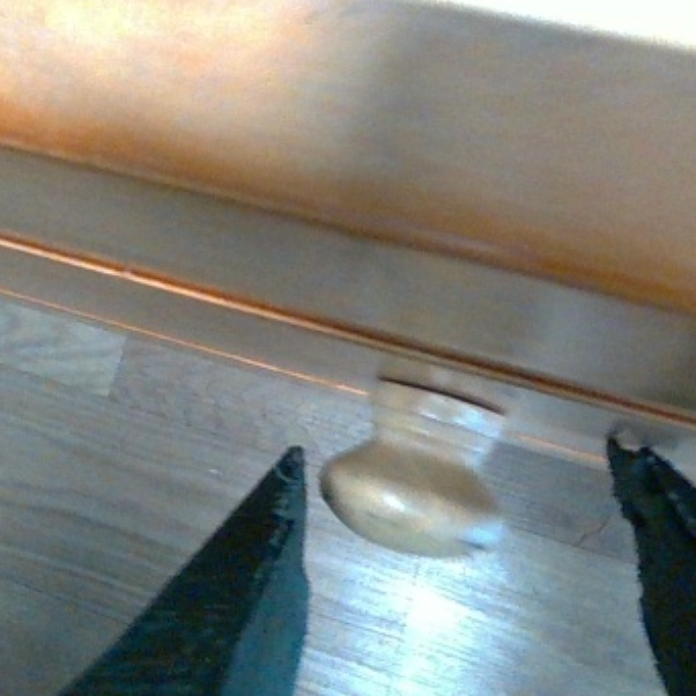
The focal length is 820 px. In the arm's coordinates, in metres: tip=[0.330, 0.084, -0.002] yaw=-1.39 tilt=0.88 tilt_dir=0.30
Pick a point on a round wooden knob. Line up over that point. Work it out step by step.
Round wooden knob: at (413, 490)
Going straight down, the gripper lands at: (454, 469)
Error right in the picture ≈ -0.004 m
Error up in the picture ≈ -0.002 m
Picture right, in the arm's axes = (cos(yaw), sin(yaw)) = (cos(-1.39), sin(-1.39)) = (0.180, -0.984)
Picture up, in the arm's axes = (-sin(yaw), cos(yaw)) = (0.984, 0.180)
Move = error right × picture right + error up × picture up = -0.004 × (0.180, -0.984) + (-0.002) × (0.984, 0.180) = (-0.003, 0.004) m
New position = tip + move = (0.330, 0.084) + (-0.003, 0.004) = (0.327, 0.088) m
Length of the move = √((-0.003)² + 0.004²) = 0.005 m
Lined up already (within 0.02 m)? 0.005 < 0.02, so yes
